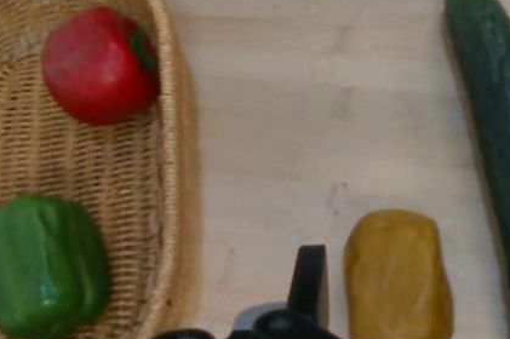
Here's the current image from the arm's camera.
A tray lid slides in from the camera's right side. Which is hidden last: the dark green cucumber or the red pepper at <101, 73>?
Answer: The red pepper
Suppose the camera faces due south. Is the dark green cucumber on the west or east side of the glossy green bell pepper at <36, 260>?
Answer: West
If a level laser beam moves upward across the image from its bottom, which of the red pepper at <101, 73> or the glossy green bell pepper at <36, 260> does it cross first?
Answer: The glossy green bell pepper
